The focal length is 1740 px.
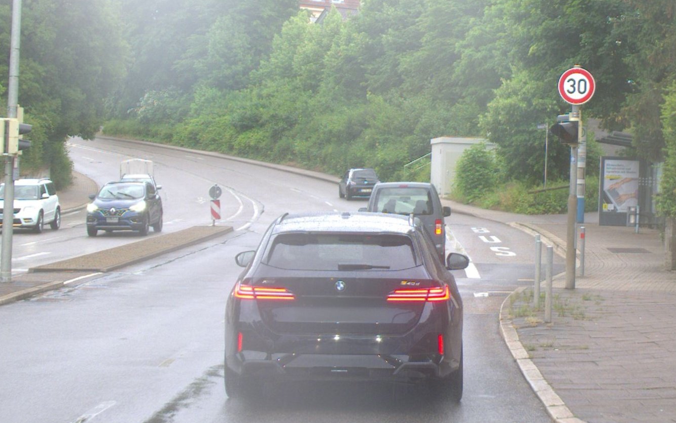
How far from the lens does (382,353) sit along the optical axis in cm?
1245

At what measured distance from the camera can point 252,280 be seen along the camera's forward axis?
12.7m

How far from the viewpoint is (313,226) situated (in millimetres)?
12672

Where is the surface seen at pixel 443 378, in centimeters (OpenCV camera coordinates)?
(76, 120, 1255)

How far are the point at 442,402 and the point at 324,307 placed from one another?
109 centimetres

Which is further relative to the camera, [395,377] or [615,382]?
[615,382]

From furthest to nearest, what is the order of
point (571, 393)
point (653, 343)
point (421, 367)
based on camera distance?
point (653, 343) → point (571, 393) → point (421, 367)

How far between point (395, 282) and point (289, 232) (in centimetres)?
85

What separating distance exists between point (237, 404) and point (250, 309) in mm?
687

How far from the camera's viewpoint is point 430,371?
41.0 feet

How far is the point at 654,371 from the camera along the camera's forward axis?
15.6m

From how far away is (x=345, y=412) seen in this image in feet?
41.2

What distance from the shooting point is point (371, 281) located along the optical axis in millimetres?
12525

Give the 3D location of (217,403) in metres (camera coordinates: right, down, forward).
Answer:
(-0.88, 1.38, 12.64)

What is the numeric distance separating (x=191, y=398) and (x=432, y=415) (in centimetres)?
175

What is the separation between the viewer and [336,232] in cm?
1260

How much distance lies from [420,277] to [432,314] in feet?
0.91

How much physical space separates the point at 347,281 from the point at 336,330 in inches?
14.8

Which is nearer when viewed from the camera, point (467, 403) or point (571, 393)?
point (467, 403)

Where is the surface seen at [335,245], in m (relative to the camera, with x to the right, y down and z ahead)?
(-0.02, 0.24, 12.56)

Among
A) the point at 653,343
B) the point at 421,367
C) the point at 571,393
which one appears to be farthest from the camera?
the point at 653,343

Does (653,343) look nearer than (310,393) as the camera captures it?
No

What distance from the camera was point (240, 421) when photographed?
12.3m
